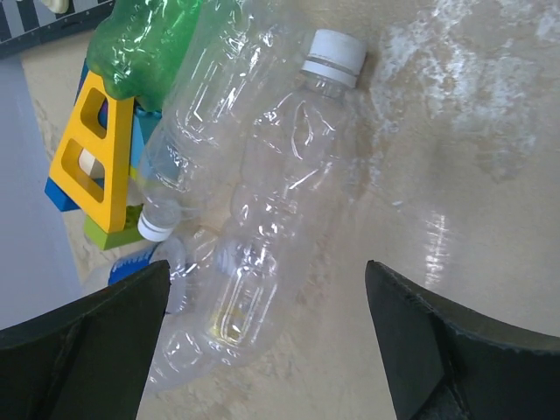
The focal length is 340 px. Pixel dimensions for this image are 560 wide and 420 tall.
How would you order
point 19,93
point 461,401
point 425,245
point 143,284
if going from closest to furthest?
point 461,401 → point 143,284 → point 425,245 → point 19,93

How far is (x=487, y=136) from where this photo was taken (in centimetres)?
17.2

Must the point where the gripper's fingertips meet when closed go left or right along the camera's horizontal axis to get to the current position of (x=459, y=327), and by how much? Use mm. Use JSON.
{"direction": "right", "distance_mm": 49}

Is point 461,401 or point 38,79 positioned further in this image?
point 38,79

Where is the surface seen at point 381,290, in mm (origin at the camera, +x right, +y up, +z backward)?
(36, -29, -127)

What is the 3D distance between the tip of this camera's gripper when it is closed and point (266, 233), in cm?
12.4

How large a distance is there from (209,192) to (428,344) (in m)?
0.20

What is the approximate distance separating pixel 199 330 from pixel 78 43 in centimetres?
30.4

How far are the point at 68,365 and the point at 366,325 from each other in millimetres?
204

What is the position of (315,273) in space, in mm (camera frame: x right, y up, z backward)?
(22, -46, -257)

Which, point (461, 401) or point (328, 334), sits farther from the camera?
point (328, 334)

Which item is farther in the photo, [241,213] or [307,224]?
[241,213]

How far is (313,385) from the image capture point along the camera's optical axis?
29.2cm

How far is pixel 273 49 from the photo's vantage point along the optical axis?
0.16 meters

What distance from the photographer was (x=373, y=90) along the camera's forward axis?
19.6 cm

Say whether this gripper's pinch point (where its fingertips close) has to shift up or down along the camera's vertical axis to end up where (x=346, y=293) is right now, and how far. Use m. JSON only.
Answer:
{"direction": "down", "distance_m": 0.034}

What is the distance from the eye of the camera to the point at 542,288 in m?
0.18

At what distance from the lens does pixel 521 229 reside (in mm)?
175

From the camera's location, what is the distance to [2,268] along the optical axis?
0.45m

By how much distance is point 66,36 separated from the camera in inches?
12.27

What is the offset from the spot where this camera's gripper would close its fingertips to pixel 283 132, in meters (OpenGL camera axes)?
(0.007, 0.070, -0.048)

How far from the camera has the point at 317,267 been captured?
0.25 m

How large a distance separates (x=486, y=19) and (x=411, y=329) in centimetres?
15.0

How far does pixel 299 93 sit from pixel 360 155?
0.201 ft

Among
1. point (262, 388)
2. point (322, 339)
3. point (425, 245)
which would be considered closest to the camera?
point (425, 245)

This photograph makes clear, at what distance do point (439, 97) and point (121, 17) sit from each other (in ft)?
0.64

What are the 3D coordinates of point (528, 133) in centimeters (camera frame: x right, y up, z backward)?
(11.7, 3.8, -16.2)
